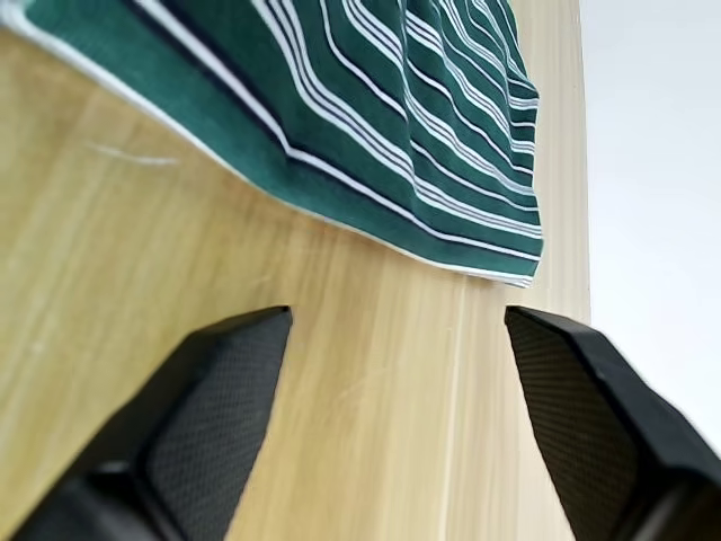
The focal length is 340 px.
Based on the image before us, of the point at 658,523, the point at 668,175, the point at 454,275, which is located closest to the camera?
the point at 658,523

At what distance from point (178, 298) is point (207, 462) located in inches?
2.11

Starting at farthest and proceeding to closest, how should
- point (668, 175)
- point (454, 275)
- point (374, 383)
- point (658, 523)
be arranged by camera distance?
point (668, 175) → point (454, 275) → point (374, 383) → point (658, 523)

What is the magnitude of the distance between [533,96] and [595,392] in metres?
0.366

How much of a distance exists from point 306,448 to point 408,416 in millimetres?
61

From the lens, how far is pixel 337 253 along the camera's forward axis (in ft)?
0.456

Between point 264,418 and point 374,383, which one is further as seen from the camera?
point 374,383

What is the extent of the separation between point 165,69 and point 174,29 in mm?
10

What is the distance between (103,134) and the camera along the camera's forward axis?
93mm

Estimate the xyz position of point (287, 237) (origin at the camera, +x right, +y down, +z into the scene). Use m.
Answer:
(-0.028, -0.020, 0.122)

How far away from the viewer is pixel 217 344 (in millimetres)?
66

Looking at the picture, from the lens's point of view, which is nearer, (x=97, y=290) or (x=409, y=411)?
(x=97, y=290)

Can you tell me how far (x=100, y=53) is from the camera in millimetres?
85

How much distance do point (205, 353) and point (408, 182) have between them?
0.124m

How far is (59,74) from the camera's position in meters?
0.086

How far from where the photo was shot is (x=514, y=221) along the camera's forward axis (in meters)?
0.245

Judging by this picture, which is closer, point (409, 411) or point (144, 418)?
point (144, 418)

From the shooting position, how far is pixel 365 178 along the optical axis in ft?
0.446

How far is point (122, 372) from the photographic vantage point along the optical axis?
9.1 centimetres

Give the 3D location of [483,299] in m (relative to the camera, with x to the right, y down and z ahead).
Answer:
(0.081, 0.005, 0.234)

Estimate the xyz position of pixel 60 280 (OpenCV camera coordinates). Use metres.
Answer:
(-0.075, -0.003, 0.084)

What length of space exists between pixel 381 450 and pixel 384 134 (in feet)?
0.448

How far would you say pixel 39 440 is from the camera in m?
0.079
